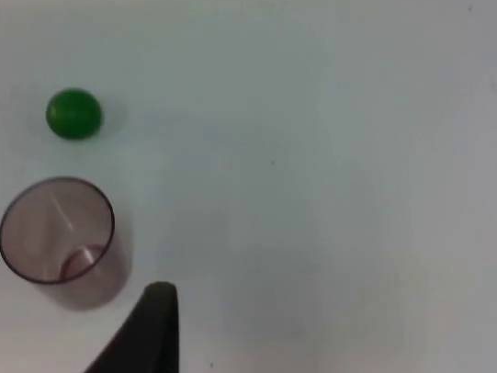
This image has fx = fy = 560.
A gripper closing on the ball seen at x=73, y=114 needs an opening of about 5cm.
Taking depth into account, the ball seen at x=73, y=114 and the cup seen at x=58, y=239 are 11cm apart.
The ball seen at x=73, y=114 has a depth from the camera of 46cm.
